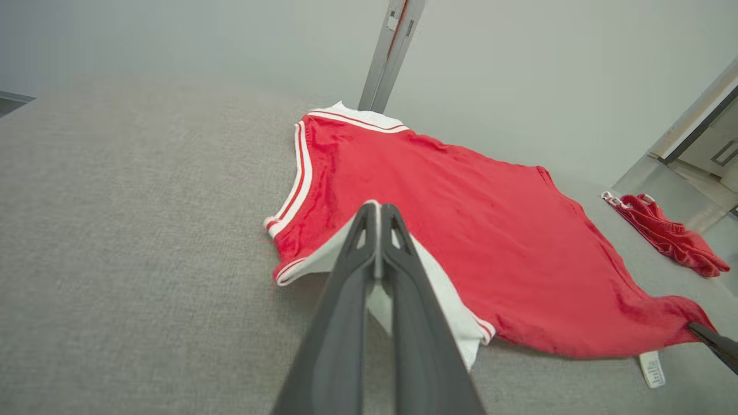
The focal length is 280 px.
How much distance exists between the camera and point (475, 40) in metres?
0.680

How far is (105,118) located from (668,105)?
134.9 cm

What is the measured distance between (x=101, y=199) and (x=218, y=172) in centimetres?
8.7

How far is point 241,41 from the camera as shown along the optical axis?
644 millimetres

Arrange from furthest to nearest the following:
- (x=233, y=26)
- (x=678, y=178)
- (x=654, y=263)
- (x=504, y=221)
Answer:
(x=678, y=178) > (x=233, y=26) > (x=654, y=263) > (x=504, y=221)

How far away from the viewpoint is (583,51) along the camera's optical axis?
711 millimetres

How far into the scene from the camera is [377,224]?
0.091 m

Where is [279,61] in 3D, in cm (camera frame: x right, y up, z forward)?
(-21.7, 33.5, 68.1)

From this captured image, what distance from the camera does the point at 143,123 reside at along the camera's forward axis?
283 millimetres

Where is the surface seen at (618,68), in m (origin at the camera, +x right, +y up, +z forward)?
(0.697, 0.362, 0.746)

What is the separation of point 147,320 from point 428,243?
0.220 m

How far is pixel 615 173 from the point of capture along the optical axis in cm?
99.6

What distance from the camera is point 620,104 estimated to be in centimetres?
81.9

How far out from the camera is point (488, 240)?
0.996ft

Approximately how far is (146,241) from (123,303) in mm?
46

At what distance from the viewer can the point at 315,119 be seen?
1.212 feet

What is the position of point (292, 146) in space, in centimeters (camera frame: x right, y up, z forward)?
(-8.8, 6.0, 32.3)

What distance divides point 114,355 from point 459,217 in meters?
0.303

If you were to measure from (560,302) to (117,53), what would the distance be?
976 millimetres

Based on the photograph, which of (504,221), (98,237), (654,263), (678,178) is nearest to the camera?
(98,237)

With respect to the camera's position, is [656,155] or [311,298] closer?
[311,298]

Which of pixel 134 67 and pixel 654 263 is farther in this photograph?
pixel 134 67

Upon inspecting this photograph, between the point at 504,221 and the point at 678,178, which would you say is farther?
the point at 678,178
